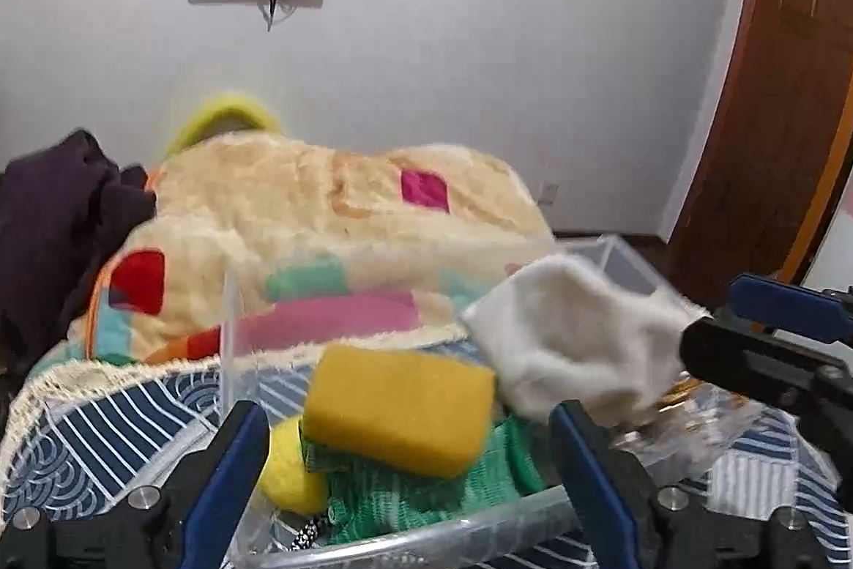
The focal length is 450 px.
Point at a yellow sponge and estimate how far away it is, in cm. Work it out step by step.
Location: (415, 413)
Edge pixels: (310, 387), (489, 429)
Size in the image = √((489 - 310)² + (429 - 387)²) = 184 px
Actual size ≈ 6.3 cm
Depth = focal length · actual size / size in the image = 450 · 6.3 / 184 = 15.4 cm
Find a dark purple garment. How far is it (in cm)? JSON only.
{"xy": [33, 235], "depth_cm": 40.9}
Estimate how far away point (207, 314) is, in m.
0.49
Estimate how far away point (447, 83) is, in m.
1.43
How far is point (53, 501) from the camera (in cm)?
16.5
